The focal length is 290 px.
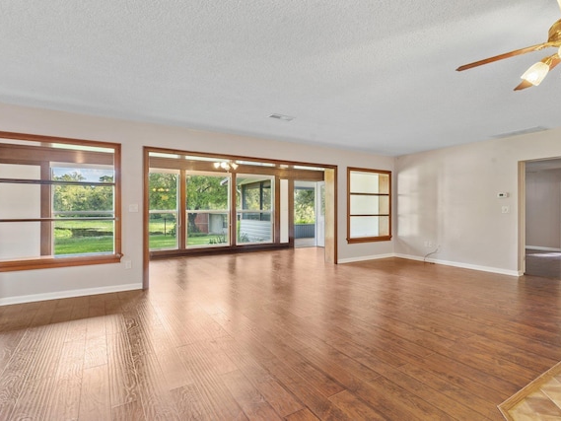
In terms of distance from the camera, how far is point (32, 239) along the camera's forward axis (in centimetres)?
409

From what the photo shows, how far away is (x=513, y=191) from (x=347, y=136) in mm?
3151

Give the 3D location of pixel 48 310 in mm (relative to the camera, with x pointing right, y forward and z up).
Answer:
(-2757, 3575, -1187)

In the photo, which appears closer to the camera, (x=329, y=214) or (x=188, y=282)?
(x=188, y=282)

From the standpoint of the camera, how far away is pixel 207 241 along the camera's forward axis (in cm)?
850

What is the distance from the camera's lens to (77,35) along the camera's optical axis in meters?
2.26

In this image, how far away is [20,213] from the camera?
13.2 feet

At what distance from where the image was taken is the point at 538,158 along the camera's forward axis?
4887 mm

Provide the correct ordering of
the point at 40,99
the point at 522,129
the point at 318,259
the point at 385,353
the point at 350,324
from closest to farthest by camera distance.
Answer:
the point at 385,353 → the point at 350,324 → the point at 40,99 → the point at 522,129 → the point at 318,259

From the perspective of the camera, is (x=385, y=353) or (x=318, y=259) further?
(x=318, y=259)

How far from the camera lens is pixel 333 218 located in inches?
253

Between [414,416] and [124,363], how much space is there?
2.08 m

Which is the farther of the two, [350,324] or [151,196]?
[151,196]

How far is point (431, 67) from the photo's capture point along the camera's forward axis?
264cm

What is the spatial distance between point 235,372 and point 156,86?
2.90 m

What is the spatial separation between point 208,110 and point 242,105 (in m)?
0.51

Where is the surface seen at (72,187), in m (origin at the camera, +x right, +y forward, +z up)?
(-2.97, 4.28, 0.32)

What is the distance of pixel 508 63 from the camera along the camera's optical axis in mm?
2531

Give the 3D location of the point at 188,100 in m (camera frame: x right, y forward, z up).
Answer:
(-1.11, 3.58, 1.34)

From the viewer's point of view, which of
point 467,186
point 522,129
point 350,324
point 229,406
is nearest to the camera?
point 229,406

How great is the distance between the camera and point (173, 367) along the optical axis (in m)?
2.24

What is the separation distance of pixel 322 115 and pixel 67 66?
290cm

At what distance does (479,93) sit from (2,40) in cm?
447
